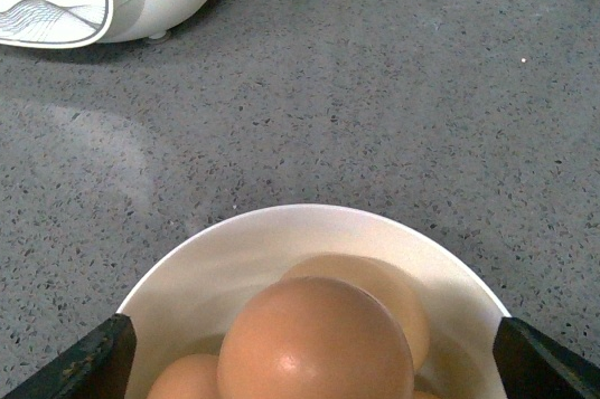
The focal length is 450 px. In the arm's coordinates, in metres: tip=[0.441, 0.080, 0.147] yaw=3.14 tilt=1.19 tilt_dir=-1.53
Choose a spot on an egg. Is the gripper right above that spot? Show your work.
Egg: pixel (316, 371)
Going straight down, the gripper lands at: (305, 328)
Offset right in the image ≈ 0.002 m
Offset up in the image ≈ -0.014 m
Image right, in the arm's axes = (cos(yaw), sin(yaw)) = (cos(3.14), sin(3.14)) = (-1.000, 0.002)
Image up, in the arm's axes = (-sin(yaw), cos(yaw)) = (-0.002, -1.000)
Move = offset right * image right + offset up * image up = 0.002 * (-1.000, 0.002) + (-0.014) * (-0.002, -1.000) = (-0.002, 0.014) m
Target = tip + move = (0.441, 0.080) + (-0.002, 0.014) = (0.439, 0.094) m
Length of the move = sqrt((-0.002)^2 + 0.014^2) = 0.014 m
Lined up (within 0.02 m)? 0.014 < 0.02, so yes
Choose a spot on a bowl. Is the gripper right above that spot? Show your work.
Bowl: pixel (184, 304)
Going straight down, the gripper lands at: (305, 328)
Offset right in the image ≈ -0.039 m
Offset up in the image ≈ 0.025 m
Image right, in the arm's axes = (cos(yaw), sin(yaw)) = (cos(3.14), sin(3.14)) = (-1.000, 0.002)
Image up, in the arm's axes = (-sin(yaw), cos(yaw)) = (-0.002, -1.000)
Move = offset right * image right + offset up * image up = -0.039 * (-1.000, 0.002) + 0.025 * (-0.002, -1.000) = (0.039, -0.025) m
Target = tip + move = (0.441, 0.080) + (0.039, -0.025) = (0.480, 0.055) m
Length of the move = sqrt(0.039^2 + (-0.025)^2) = 0.046 m
Lined up (within 0.02 m)? 0.046 >= 0.02, so no
